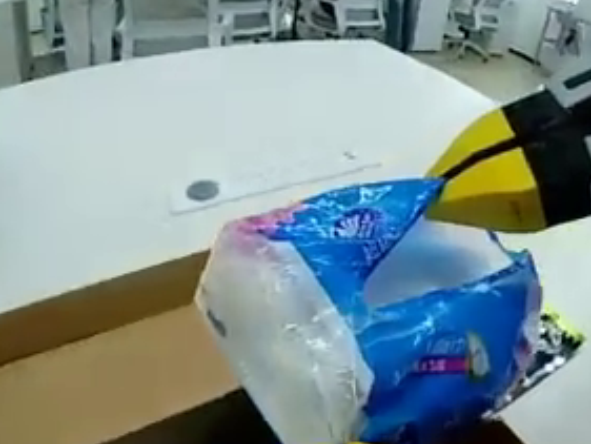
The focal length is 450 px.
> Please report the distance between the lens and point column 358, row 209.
14.5 cm
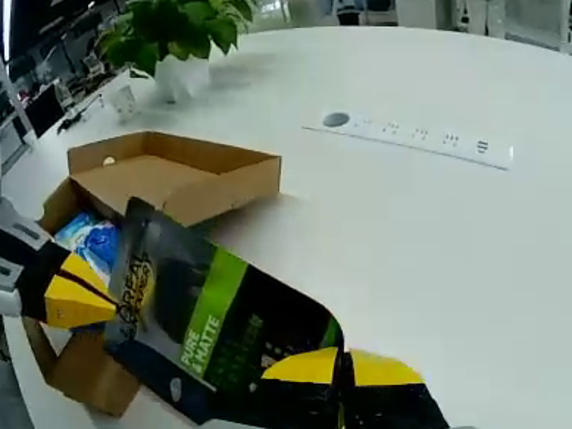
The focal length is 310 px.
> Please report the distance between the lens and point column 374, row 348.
20.8 cm
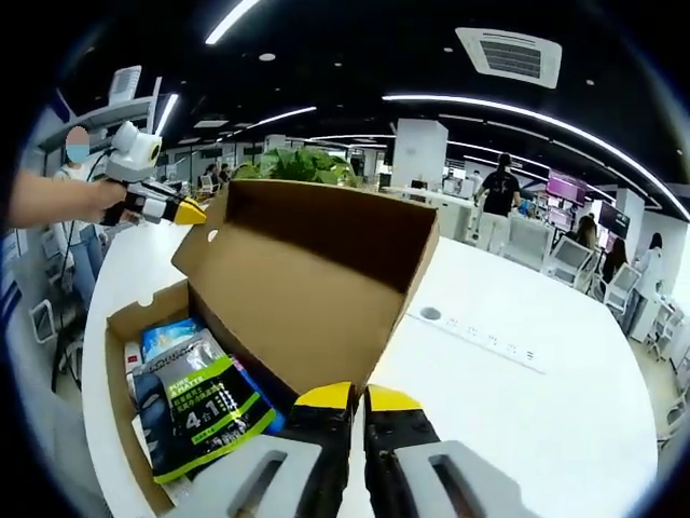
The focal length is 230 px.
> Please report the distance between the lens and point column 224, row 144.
479.7 cm
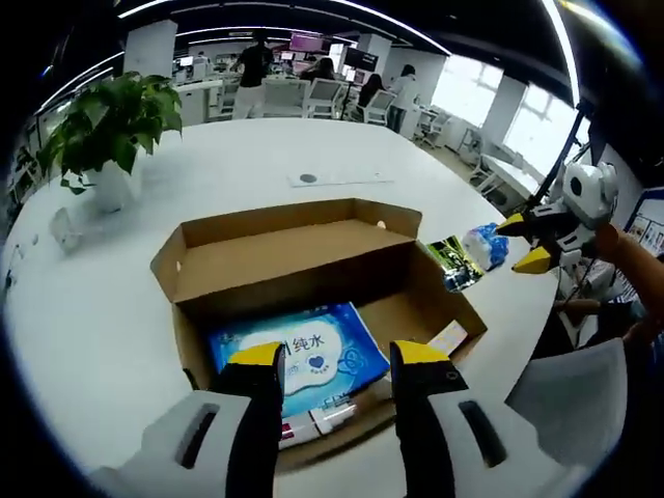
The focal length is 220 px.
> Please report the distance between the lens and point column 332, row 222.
38.4 cm
